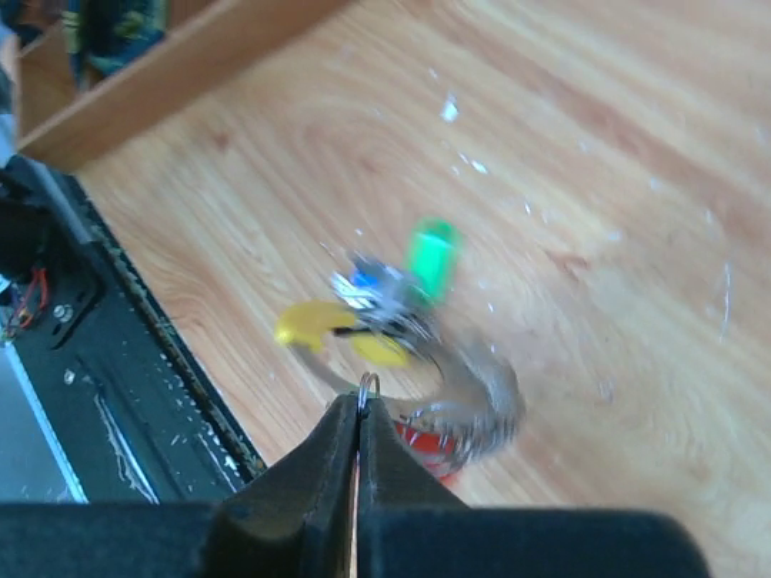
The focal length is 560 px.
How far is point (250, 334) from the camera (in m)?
0.36
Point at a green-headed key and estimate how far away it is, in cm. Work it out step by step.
Location: (431, 257)
Edge pixels: (424, 296), (439, 220)
Apparent size = sqrt((439 - 424)**2 + (296 - 220)**2) = 77 px
True size ~ 4.4 cm
Distance from the camera = focal length * true size / apparent size = 560 * 4.4 / 77 = 32.0 cm
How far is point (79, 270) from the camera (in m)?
0.43
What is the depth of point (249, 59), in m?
0.39
